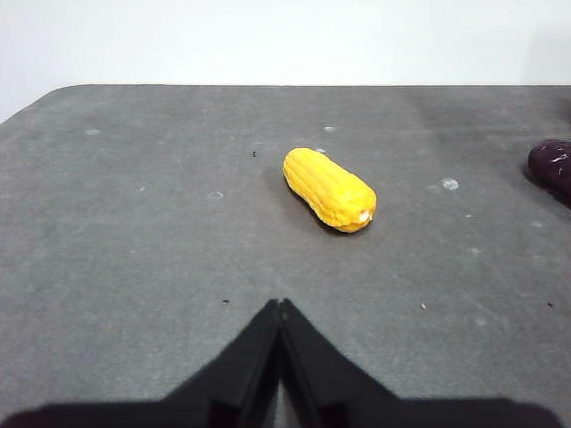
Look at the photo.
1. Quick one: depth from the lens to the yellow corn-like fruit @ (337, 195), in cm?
Somewhere near 36.1 cm.
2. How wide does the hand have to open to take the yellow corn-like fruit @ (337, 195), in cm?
I'd put it at 4.4 cm.
